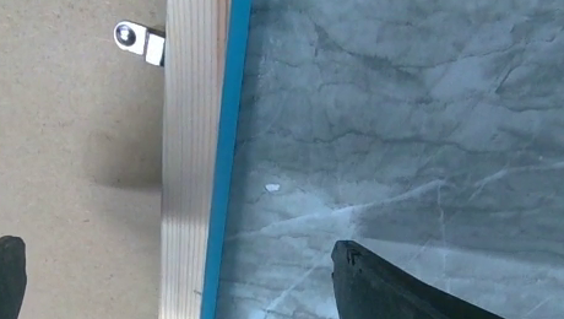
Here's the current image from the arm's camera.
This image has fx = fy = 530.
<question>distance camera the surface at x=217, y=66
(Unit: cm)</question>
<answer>13 centimeters</answer>
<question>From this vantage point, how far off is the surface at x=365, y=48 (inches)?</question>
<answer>5 inches</answer>
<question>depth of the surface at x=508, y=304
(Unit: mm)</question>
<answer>165 millimeters</answer>
